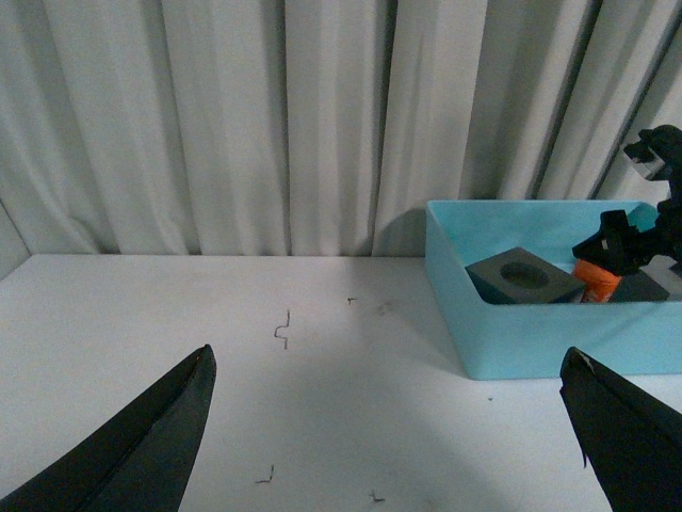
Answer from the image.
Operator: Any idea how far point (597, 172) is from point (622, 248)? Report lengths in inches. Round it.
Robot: 8 inches
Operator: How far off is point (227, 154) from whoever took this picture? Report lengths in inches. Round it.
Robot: 21 inches
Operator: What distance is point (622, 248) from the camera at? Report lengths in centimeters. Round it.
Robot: 42 centimeters
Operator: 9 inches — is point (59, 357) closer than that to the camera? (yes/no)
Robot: No
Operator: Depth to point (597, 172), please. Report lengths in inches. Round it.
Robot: 23 inches
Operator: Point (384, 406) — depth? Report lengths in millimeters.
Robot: 407 millimeters
